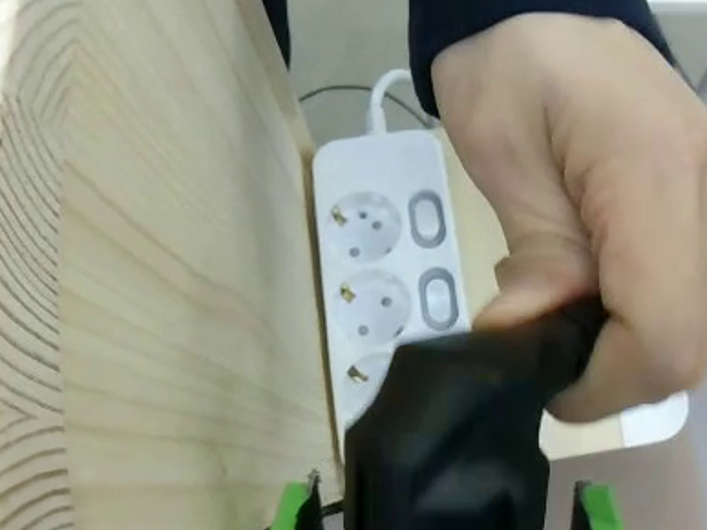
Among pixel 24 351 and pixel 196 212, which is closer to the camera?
pixel 24 351

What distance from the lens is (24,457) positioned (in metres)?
0.069

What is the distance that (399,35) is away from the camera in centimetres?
154.2

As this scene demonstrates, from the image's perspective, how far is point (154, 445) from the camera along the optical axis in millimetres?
108

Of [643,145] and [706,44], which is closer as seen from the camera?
[643,145]

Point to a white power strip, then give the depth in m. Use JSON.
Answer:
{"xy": [402, 269], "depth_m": 0.320}

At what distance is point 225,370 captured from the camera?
0.158m

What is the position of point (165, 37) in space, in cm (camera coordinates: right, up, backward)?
(-4.4, 5.3, -14.4)

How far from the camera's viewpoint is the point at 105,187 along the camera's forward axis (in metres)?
0.105

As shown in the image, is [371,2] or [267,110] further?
[371,2]

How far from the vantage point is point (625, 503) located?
1.170ft

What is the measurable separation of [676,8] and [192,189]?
0.489m

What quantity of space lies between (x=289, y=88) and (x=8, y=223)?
0.784 feet

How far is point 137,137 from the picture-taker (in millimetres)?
121

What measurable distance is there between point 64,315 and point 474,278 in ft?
0.941

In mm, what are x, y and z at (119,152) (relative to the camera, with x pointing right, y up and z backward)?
(-42, 20, -113)

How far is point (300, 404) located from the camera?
248 mm

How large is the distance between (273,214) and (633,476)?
271mm
